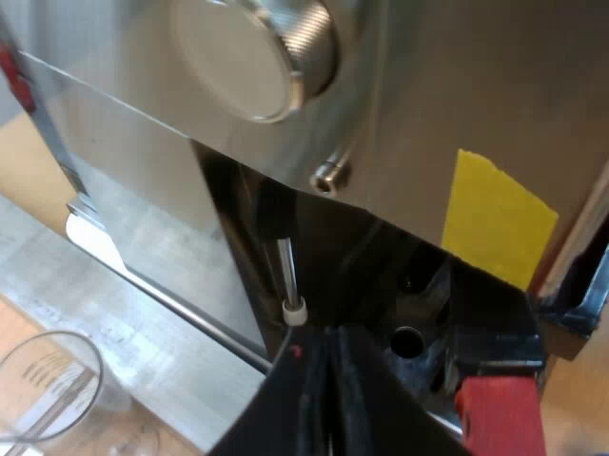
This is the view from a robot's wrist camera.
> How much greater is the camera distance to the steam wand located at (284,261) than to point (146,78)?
Roughly 8.0 cm
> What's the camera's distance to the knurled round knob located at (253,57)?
Roughly 13.0 cm
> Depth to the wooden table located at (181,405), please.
Roughly 31.3 cm
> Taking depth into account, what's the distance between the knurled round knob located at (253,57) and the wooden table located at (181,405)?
Roughly 23.1 cm
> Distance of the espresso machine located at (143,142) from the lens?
Roughly 22.7 cm
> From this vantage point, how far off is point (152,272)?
Roughly 34.0 cm
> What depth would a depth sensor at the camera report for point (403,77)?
Roughly 12.6 cm
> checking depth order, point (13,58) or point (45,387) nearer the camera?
Point (13,58)
